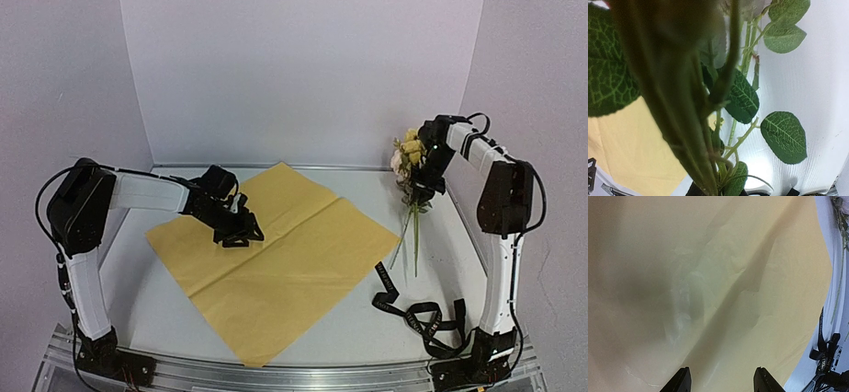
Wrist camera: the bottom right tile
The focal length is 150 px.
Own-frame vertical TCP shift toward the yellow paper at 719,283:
Up
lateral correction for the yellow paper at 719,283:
0.5 centimetres left
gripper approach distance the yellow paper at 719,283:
6.9 centimetres
